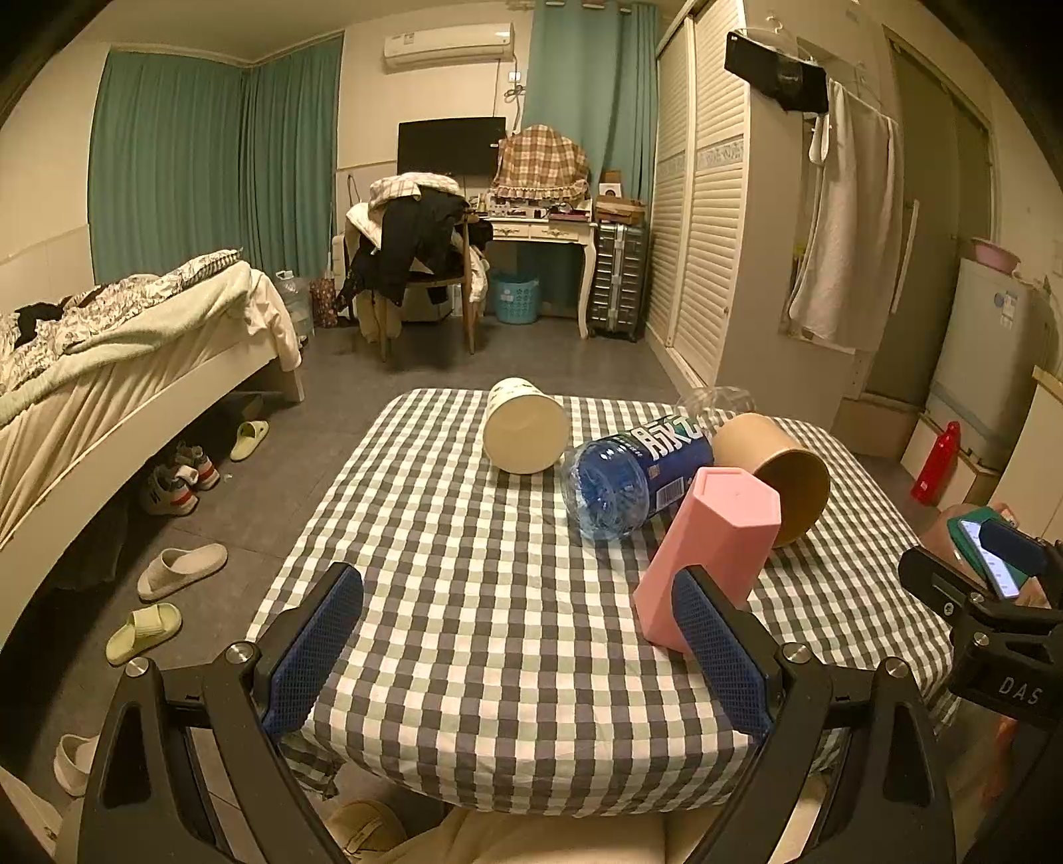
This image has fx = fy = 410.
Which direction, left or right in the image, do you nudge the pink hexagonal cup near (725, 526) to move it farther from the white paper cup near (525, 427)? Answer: Right.
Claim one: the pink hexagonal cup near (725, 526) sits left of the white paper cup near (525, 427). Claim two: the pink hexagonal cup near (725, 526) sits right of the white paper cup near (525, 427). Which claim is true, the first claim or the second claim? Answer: The second claim.
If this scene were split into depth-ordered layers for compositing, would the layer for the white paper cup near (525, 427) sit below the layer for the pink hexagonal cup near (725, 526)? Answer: Yes.
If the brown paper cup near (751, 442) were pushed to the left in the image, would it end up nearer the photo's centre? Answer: Yes.
